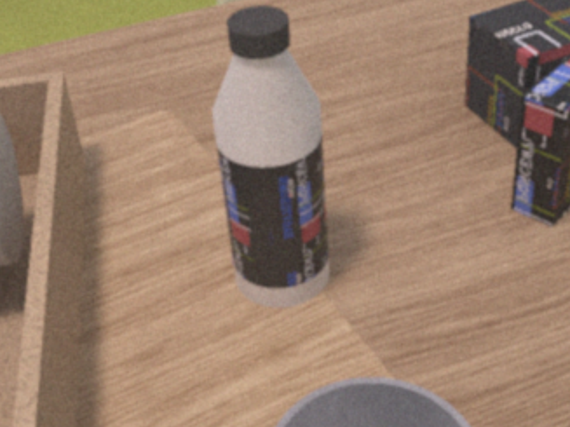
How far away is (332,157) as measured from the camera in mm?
622

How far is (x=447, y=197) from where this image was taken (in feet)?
1.91

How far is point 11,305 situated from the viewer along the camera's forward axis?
0.53 meters

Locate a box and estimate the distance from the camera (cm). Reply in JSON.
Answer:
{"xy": [549, 35], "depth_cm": 58.2}

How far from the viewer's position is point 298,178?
46.5 cm
